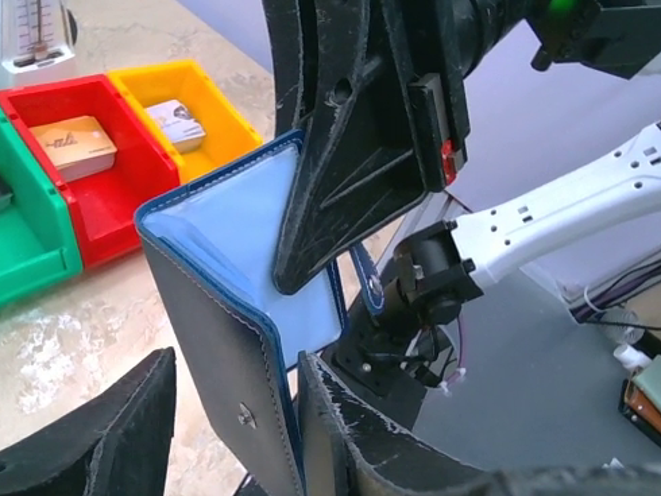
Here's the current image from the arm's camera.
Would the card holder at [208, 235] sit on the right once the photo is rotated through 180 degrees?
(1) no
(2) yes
2
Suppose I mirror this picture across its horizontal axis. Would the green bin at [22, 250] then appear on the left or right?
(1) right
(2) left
2
